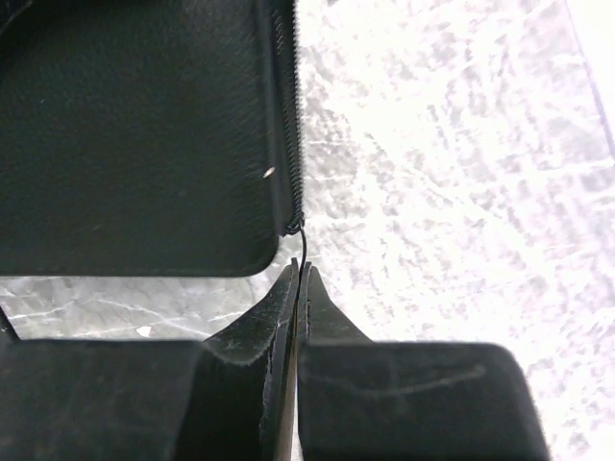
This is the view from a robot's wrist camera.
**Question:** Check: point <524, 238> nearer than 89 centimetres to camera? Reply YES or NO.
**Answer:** YES

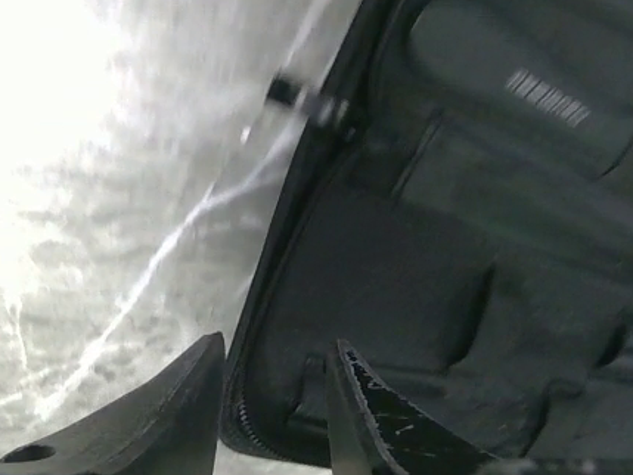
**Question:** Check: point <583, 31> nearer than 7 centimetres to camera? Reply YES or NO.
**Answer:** NO

